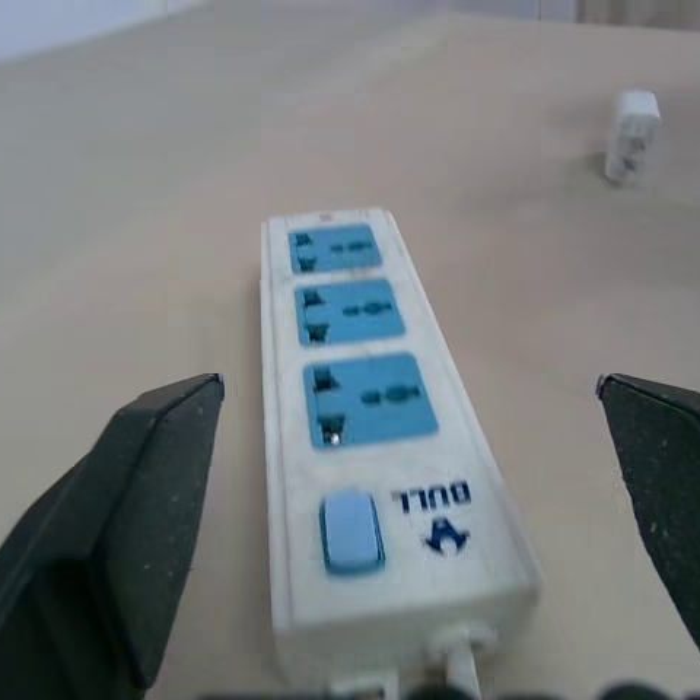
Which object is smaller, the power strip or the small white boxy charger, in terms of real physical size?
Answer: The small white boxy charger.
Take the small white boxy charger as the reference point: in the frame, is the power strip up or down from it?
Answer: Down.
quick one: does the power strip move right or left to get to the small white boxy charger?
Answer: Right.
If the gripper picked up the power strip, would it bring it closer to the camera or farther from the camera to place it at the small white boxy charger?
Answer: Farther.
